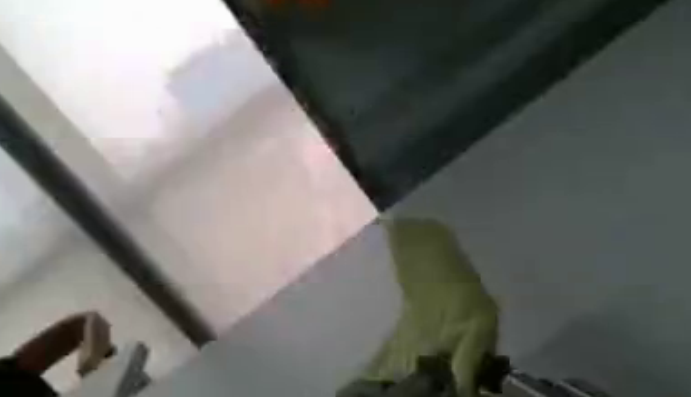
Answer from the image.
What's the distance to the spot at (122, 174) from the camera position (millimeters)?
1751 mm
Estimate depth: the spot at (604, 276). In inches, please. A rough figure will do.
12 in
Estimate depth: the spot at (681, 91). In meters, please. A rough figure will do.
0.42 m
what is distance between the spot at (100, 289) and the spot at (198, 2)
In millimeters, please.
869 mm
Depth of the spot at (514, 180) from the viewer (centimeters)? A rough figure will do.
48 cm
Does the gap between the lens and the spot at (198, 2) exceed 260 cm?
no
